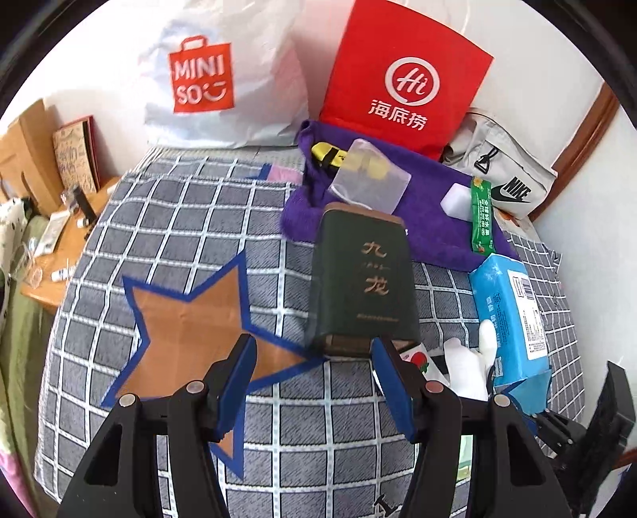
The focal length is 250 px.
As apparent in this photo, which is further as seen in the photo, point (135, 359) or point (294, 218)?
point (294, 218)

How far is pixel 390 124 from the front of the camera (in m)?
0.325

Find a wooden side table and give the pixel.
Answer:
[60, 247]

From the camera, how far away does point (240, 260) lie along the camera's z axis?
0.231m

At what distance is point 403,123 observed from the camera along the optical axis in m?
0.320

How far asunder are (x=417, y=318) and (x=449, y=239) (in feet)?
0.659

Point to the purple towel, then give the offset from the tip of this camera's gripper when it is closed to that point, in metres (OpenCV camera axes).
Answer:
[430, 223], offset (0.166, -0.111, 0.187)

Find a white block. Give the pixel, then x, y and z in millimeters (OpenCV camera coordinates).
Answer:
[456,201], at (217, -115, 317)

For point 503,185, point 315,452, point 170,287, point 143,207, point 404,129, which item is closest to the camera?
point 315,452

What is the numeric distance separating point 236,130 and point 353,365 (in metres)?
0.309

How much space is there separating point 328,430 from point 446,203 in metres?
0.351

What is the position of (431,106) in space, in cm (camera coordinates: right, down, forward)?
(18.5, -26.8, 28.4)

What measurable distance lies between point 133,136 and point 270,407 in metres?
0.632

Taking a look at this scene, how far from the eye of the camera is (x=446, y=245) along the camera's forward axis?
0.839ft

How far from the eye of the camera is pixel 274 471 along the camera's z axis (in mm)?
145

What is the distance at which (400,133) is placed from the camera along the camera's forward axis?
337 millimetres

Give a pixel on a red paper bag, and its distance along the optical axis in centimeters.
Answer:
(406, 80), 25.2 centimeters

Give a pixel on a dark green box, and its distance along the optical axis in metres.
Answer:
(362, 279), 0.175 metres

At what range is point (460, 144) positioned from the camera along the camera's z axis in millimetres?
357

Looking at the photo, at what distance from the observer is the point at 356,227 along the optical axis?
0.200m

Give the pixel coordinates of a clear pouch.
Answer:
(370, 179)

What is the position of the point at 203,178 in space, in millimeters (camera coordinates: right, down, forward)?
(-140, -124, 270)

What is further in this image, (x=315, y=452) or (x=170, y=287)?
(x=170, y=287)
